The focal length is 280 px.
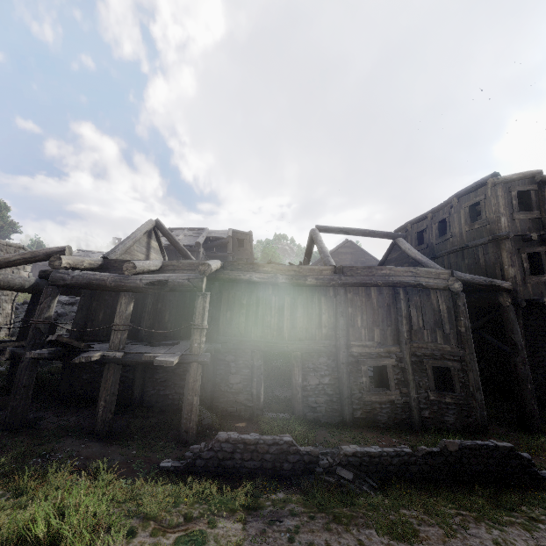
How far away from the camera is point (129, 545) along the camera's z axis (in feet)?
13.7

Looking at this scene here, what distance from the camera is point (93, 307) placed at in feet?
34.0

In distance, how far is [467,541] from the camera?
4.80m

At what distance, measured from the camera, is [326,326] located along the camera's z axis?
34.9ft

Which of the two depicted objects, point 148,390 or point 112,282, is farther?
point 148,390

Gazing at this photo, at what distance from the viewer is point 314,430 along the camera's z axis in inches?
361

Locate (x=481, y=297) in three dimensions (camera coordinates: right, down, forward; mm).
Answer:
(9015, 1057, 12177)

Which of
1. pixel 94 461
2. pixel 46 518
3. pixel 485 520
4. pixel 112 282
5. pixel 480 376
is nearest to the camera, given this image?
pixel 46 518

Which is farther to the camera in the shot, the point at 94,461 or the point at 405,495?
the point at 94,461

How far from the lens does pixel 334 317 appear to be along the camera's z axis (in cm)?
1069

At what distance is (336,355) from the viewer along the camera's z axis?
1039 centimetres

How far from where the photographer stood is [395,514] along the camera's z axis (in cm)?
532

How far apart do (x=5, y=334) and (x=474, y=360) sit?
23956 millimetres

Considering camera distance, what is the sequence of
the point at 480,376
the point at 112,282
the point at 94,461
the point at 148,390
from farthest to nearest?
1. the point at 480,376
2. the point at 148,390
3. the point at 112,282
4. the point at 94,461

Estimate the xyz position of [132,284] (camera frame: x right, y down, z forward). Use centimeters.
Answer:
(-417, 36, 831)

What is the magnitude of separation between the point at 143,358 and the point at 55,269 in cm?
389

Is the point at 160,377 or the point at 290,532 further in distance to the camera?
the point at 160,377

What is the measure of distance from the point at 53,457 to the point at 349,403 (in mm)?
8576

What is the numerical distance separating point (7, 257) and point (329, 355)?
36.0ft

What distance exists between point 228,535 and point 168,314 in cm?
720

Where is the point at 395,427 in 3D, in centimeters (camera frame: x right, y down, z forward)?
(438, 552, 1005)

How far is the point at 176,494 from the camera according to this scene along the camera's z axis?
5.46 metres

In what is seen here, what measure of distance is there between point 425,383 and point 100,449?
414 inches
